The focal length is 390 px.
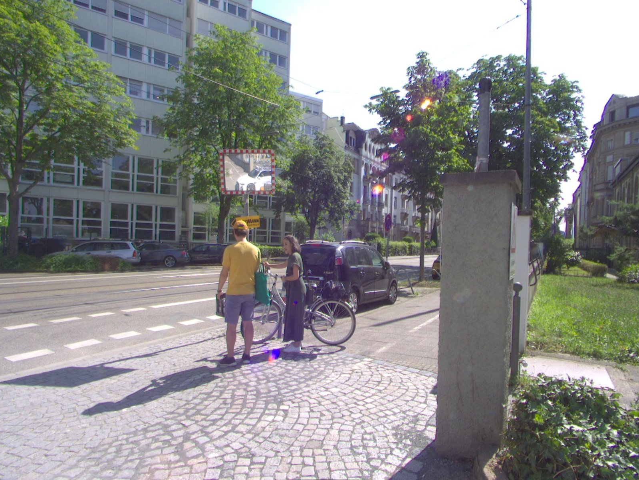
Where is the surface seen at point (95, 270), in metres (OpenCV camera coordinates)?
(-10.31, 1.35, 18.14)

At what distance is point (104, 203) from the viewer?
3055cm

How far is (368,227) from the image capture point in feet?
202

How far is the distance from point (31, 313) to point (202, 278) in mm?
8202

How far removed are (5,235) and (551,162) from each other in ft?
105

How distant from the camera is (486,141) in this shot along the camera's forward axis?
2.90m

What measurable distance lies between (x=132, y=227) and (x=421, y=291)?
1011 inches

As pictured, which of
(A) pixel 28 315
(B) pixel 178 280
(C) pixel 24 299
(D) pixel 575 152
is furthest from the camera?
(D) pixel 575 152

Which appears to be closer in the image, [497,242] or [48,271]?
[497,242]

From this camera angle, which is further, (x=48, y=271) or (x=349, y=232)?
(x=349, y=232)

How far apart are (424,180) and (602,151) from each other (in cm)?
4538

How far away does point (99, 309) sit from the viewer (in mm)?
8580

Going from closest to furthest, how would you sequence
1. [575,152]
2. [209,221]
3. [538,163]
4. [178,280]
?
[178,280], [538,163], [575,152], [209,221]

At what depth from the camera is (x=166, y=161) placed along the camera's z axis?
1349 inches

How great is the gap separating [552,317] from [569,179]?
28.1 m

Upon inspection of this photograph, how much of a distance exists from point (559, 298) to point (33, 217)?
32382mm

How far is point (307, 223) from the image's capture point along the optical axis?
46459mm

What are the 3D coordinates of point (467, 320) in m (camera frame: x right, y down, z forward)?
(3.16, 1.64, 8.28)

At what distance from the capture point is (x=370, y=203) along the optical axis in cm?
6581

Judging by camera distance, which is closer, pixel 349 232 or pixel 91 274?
pixel 91 274

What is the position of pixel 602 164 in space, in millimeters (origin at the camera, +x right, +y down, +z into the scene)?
(34667, -8904, 47860)

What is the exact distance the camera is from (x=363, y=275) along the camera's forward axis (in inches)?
364

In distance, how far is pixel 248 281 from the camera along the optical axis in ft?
16.2
